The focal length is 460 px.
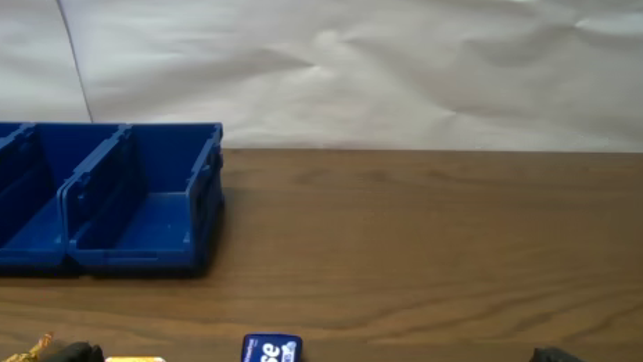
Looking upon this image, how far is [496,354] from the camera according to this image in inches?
12.07

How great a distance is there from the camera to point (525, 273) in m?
0.39

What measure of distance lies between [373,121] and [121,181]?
309mm

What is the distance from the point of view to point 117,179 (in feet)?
1.37

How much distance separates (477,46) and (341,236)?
0.29 meters

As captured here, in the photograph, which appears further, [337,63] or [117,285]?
[337,63]

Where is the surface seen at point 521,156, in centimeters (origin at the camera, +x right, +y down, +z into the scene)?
(26.7, -3.3, 60.8)

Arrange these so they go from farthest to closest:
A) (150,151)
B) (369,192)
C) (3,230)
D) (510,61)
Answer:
(510,61)
(369,192)
(150,151)
(3,230)

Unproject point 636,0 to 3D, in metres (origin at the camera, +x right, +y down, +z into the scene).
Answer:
(0.361, -0.206, 0.530)

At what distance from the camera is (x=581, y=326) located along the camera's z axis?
33.1 centimetres

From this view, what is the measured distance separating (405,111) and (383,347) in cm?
34.3

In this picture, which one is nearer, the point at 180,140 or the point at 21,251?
the point at 21,251

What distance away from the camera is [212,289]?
36.1 cm

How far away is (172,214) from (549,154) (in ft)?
1.61

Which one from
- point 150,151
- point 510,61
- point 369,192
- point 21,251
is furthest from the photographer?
point 510,61

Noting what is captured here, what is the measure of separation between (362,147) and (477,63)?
0.567ft

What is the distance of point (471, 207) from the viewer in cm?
48.6

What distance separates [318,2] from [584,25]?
312 mm

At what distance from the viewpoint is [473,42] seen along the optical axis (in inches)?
21.39

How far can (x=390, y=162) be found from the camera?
0.58m

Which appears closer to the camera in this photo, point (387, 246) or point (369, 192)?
point (387, 246)

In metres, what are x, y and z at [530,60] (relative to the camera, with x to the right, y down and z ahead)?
(0.251, -0.145, 0.555)

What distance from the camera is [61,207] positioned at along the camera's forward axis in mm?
341
